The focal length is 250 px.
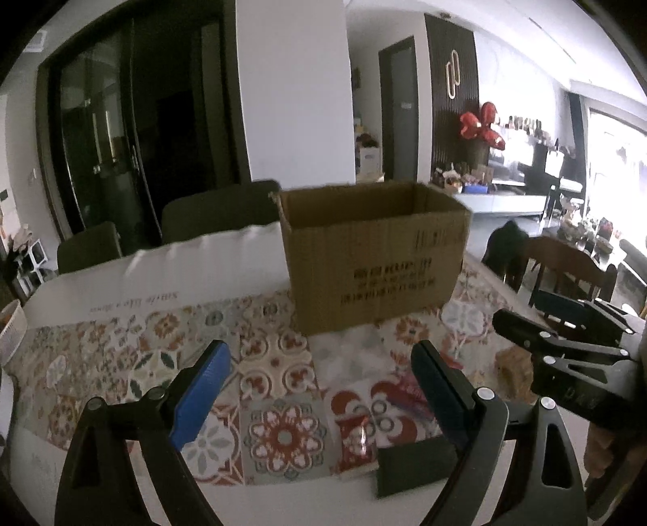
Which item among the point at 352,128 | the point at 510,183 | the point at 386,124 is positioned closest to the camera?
the point at 352,128

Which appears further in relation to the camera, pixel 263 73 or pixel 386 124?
pixel 386 124

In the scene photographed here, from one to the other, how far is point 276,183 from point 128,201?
4.214ft

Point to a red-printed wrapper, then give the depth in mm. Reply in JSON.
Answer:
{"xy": [408, 394], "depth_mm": 229}

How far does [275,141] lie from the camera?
1174 millimetres

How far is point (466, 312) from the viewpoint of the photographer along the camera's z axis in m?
0.328

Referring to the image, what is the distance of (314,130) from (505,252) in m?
1.141

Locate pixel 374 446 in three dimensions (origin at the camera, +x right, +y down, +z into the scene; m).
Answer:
(0.051, 0.164, 0.193)

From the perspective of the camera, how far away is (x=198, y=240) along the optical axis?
1.985 ft

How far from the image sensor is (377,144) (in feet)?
10.676

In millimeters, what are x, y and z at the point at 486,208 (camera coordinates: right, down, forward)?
(1725, -699, 2106)

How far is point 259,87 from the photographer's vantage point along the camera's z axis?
0.981 meters

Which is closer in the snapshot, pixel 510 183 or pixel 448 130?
pixel 448 130

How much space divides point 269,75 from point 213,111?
40.5 cm

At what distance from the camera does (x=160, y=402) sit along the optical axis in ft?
0.209

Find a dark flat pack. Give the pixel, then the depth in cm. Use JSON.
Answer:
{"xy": [416, 465], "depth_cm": 16.2}

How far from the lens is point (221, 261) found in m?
0.504

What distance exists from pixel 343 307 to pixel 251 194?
48.4 cm

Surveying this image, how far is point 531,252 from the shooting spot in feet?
1.331
